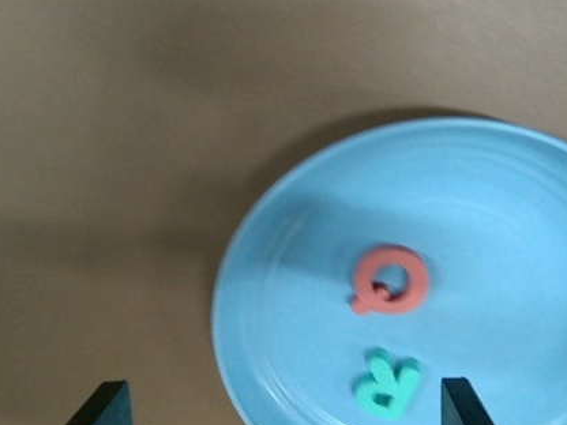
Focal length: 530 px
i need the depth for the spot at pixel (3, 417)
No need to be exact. 0.30 m
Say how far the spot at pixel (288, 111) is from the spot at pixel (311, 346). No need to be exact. 0.11 m
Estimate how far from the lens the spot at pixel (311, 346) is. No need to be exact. 0.25 m
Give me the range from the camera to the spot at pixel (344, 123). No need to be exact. 0.22 m
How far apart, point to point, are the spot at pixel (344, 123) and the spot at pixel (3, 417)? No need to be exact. 0.25 m
